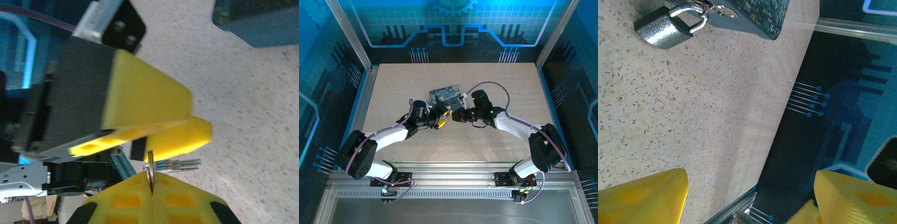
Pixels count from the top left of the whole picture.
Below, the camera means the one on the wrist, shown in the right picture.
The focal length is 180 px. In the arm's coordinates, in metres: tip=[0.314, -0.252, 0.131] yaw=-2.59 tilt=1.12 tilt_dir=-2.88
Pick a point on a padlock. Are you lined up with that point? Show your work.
Padlock: pixel (662, 29)
Where the gripper would land if lowered straight down: (608, 109)
Gap right in the image ≈ 0.051 m
Gap up in the image ≈ 0.046 m
Image right, in the arm's axes = (cos(yaw), sin(yaw)) = (cos(-2.59), sin(-2.59)) = (-0.852, -0.524)
Image up, in the arm's axes = (-sin(yaw), cos(yaw)) = (0.524, -0.852)
Move = gap right · image right + gap up · image up = 0.051 · (-0.852, -0.524) + 0.046 · (0.524, -0.852) = (-0.019, -0.066) m
Goal = tip + move = (0.314, -0.252) + (-0.019, -0.066) = (0.295, -0.318) m
Distance to move = √((-0.019)² + (-0.066)²) = 0.069 m
Lined up (within 0.02 m)? 0.069 ≥ 0.02, so no
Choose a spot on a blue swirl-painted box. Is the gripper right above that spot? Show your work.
Blue swirl-painted box: pixel (759, 14)
Where the gripper would land if lowered straight down: (608, 109)
Gap right in the image ≈ 0.098 m
Gap up in the image ≈ 0.051 m
Image right, in the arm's axes = (cos(yaw), sin(yaw)) = (cos(-2.59), sin(-2.59)) = (-0.852, -0.524)
Image up, in the arm's axes = (-sin(yaw), cos(yaw)) = (0.524, -0.852)
Move = gap right · image right + gap up · image up = 0.098 · (-0.852, -0.524) + 0.051 · (0.524, -0.852) = (-0.057, -0.095) m
Goal = tip + move = (0.314, -0.252) + (-0.057, -0.095) = (0.257, -0.347) m
Distance to move = √((-0.057)² + (-0.095)²) = 0.111 m
Lined up (within 0.02 m)? 0.111 ≥ 0.02, so no
